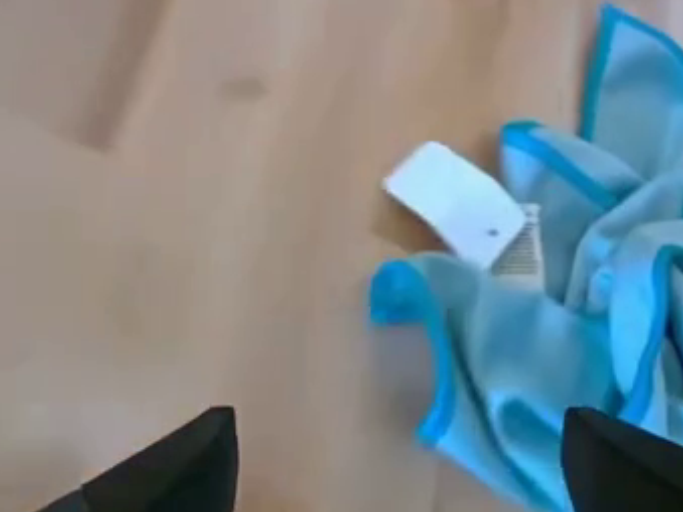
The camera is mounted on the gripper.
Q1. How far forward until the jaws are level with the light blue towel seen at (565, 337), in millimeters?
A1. 131

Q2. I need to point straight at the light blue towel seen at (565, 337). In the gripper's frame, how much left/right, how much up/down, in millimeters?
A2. right 72 / down 33

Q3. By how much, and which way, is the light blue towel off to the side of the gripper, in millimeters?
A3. right 72

